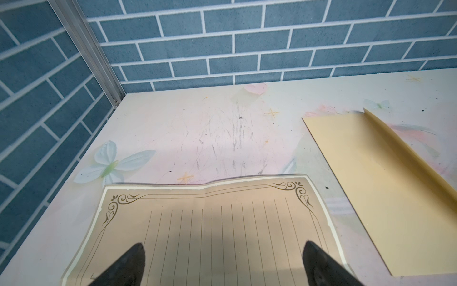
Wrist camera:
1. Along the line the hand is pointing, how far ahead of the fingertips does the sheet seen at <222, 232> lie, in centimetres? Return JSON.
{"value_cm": 6.3}
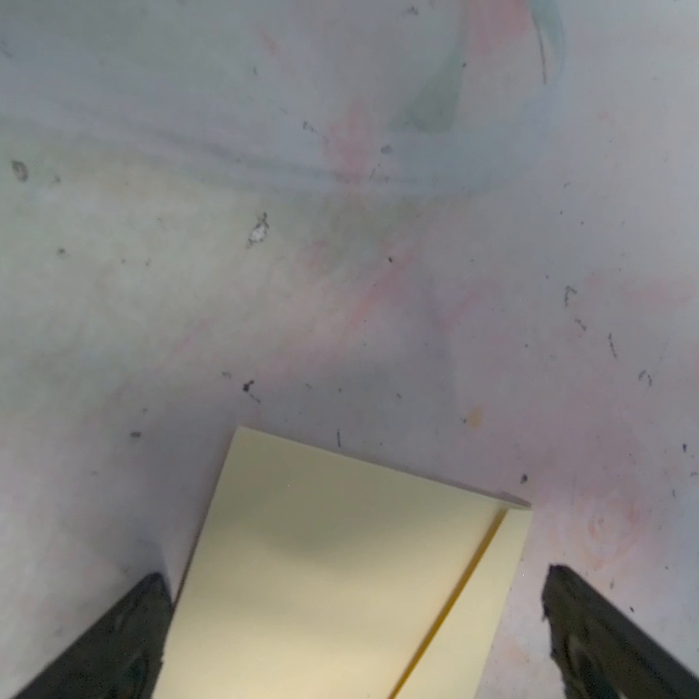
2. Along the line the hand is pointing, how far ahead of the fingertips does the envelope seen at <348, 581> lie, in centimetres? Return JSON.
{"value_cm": 1.6}
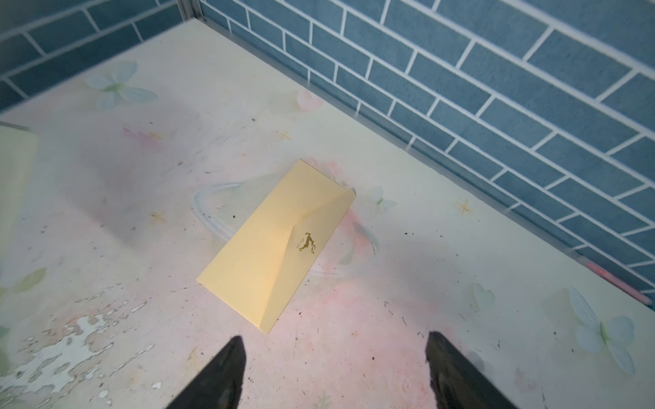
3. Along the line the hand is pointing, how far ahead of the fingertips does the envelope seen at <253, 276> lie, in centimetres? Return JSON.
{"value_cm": 17.3}
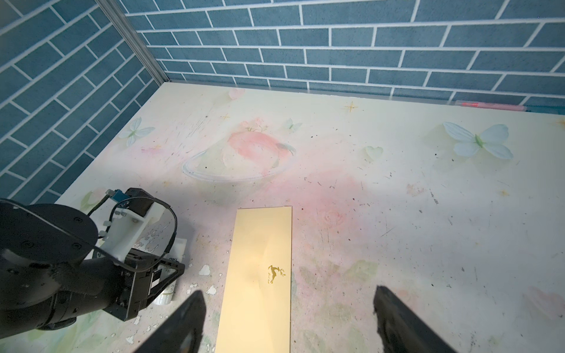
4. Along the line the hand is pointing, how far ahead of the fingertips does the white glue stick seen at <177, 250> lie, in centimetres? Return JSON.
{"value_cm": 22.5}
